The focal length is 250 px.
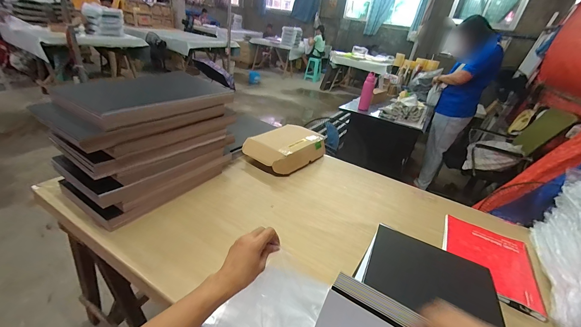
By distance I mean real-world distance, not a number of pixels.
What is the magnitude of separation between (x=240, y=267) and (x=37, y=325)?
1661mm

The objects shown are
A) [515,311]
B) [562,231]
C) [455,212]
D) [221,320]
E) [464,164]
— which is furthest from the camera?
[464,164]

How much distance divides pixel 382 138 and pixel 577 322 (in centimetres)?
215.6

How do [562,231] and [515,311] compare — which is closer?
[515,311]

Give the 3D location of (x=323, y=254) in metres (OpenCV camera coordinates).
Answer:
(0.090, 0.246, 0.688)

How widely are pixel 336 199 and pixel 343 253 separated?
223mm

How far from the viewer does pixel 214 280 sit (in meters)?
0.41

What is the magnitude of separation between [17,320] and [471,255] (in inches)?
84.66

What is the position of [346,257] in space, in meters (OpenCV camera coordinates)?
(0.151, 0.252, 0.682)

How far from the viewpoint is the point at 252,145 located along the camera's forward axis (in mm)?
1064

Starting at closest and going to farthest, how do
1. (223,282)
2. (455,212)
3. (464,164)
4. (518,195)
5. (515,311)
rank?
1. (223,282)
2. (515,311)
3. (455,212)
4. (518,195)
5. (464,164)

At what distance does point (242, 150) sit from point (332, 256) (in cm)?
57.4

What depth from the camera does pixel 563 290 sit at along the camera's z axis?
23.45 inches

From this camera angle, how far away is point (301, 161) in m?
1.02

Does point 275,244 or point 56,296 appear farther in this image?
point 56,296

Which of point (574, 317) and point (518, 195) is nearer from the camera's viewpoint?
point (574, 317)

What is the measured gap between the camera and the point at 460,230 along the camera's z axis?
0.82 m

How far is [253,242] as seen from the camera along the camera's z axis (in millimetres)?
438

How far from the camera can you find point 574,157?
1219mm

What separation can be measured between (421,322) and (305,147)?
86.3 cm

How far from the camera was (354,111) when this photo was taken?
104.30 inches

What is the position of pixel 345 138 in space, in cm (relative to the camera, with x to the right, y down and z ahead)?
(58.3, -26.6, 270.6)

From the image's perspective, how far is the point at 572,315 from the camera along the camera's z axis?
52.1cm
